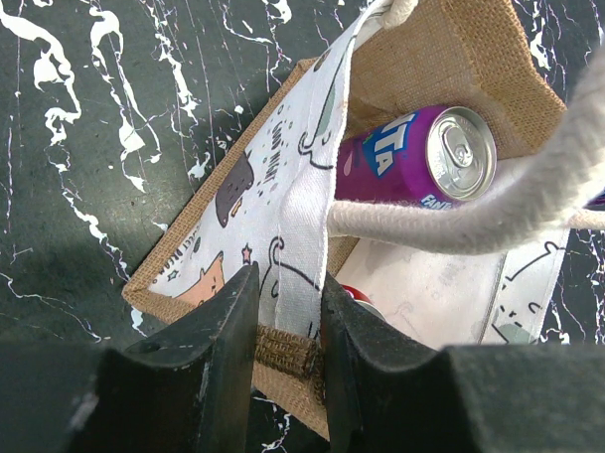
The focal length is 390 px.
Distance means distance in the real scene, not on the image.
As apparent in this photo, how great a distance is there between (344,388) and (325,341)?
3.3 cm

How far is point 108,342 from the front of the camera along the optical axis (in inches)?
9.61

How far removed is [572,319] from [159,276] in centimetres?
45.3

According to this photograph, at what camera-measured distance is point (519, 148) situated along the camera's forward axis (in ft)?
0.759

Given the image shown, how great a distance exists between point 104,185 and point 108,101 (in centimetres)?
5.5

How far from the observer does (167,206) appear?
0.860ft

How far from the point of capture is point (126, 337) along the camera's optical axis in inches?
9.79

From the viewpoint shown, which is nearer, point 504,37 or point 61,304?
point 504,37

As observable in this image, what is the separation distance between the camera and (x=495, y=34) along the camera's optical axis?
0.190m

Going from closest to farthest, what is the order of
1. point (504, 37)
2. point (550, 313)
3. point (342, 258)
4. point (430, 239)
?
point (430, 239), point (504, 37), point (342, 258), point (550, 313)

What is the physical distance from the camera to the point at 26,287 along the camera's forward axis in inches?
8.88

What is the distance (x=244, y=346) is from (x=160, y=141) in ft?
0.664

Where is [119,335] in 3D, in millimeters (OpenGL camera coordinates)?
(-118, -70, -247)

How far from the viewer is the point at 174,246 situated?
10.25 inches

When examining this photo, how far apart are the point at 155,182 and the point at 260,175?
10.8 centimetres

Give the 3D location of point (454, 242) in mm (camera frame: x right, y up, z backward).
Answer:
(34, -4, -88)

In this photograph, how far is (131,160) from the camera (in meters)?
0.253

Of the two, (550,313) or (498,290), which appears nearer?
(498,290)

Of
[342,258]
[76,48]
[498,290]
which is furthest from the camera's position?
[342,258]

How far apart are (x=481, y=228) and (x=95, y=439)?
76mm

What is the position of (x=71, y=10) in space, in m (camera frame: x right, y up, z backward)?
(-0.147, 0.137, -0.241)

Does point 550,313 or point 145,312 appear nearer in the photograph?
point 145,312

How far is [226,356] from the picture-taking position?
2.91 inches
